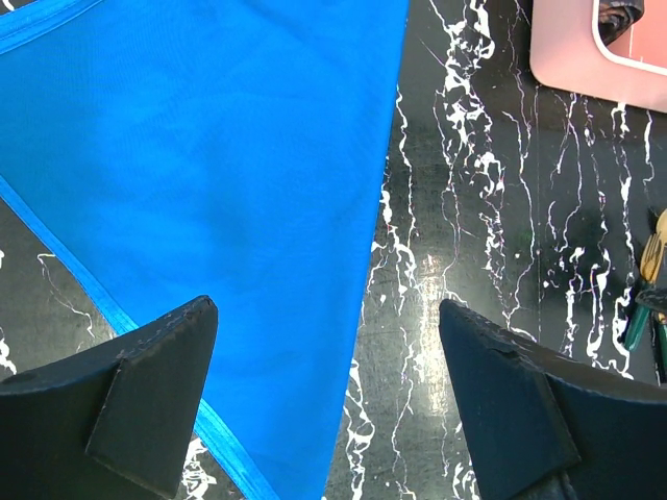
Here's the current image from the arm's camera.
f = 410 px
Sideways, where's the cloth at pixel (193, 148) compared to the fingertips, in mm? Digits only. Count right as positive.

-110

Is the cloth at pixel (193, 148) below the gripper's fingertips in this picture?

no

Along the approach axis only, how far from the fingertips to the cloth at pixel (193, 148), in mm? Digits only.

186

